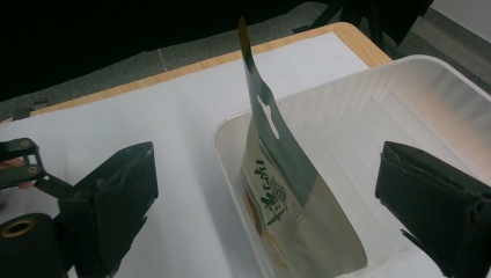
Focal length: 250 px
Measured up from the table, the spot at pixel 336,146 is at 3cm.
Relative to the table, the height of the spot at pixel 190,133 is 0cm.
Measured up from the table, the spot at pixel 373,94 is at 6cm.
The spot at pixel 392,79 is 7cm above the table.
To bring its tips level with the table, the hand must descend 16cm.
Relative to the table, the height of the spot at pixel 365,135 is 4cm.
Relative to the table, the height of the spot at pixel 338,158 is 3cm.
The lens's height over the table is 26cm.
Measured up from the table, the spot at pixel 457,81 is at 9cm.
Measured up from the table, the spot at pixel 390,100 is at 6cm.
